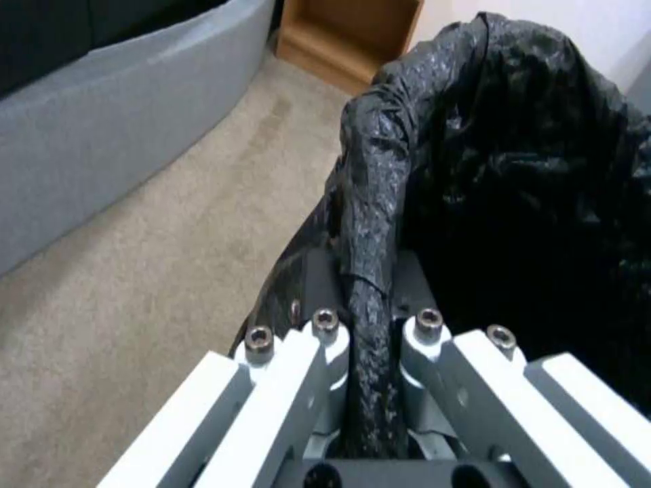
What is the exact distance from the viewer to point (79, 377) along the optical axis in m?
0.402

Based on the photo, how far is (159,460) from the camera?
0.059m

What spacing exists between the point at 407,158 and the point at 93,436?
43.5 cm

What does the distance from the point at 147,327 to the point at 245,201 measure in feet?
0.889

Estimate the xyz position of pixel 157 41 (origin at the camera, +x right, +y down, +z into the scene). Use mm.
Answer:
(-278, -248, 540)

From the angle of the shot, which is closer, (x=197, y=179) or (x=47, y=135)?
(x=47, y=135)

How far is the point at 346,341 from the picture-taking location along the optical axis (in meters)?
0.089

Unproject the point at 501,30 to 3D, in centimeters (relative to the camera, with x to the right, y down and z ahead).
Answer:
(7.6, -6.9, 14.4)

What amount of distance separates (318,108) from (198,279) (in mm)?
594

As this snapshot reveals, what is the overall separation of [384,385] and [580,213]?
0.169 m

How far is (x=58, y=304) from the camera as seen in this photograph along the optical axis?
17.37 inches

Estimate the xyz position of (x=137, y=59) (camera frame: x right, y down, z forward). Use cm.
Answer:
(-29.0, -21.1, 50.4)

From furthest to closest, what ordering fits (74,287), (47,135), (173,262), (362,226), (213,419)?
(173,262) > (74,287) > (47,135) > (362,226) > (213,419)

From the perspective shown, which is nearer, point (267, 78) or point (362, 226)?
point (362, 226)

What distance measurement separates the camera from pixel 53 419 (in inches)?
14.62

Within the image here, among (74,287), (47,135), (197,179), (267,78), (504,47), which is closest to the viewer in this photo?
(504,47)

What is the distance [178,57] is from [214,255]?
266mm

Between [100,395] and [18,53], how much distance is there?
30.4cm

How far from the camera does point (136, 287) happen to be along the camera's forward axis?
0.492 metres

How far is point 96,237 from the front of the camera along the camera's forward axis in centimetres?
51.5

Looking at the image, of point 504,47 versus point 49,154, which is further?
point 49,154

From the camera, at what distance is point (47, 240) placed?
1.539ft

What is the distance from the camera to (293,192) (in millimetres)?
734
